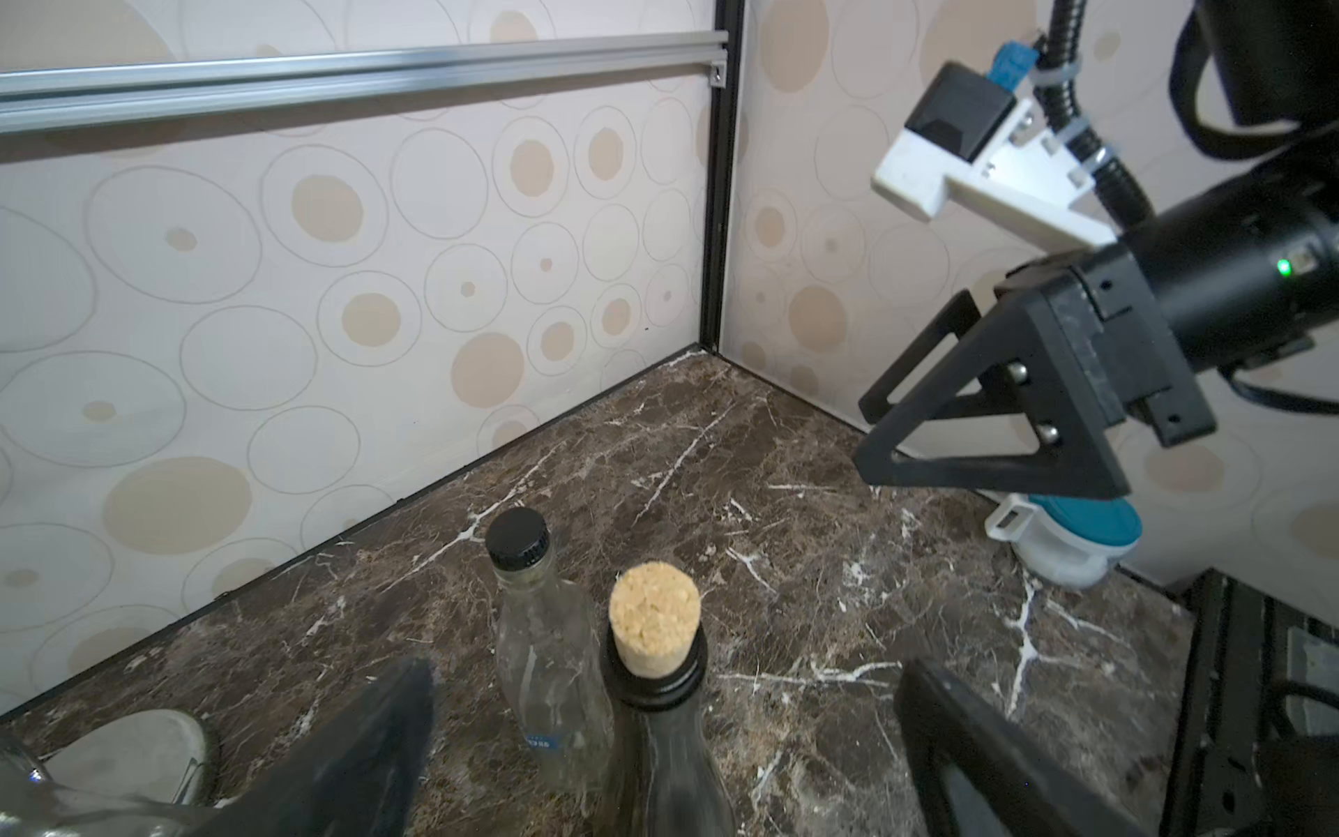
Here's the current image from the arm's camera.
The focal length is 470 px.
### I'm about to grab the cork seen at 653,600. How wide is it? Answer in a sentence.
Side to side, the width of the cork seen at 653,600 is about 2.1 centimeters.

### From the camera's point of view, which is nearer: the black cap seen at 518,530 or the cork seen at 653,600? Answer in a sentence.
Out of the black cap seen at 518,530 and the cork seen at 653,600, closest to the camera is the cork.

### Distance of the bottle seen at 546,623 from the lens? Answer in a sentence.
Seen from the camera, the bottle seen at 546,623 lies at a depth of 25.0 centimeters.

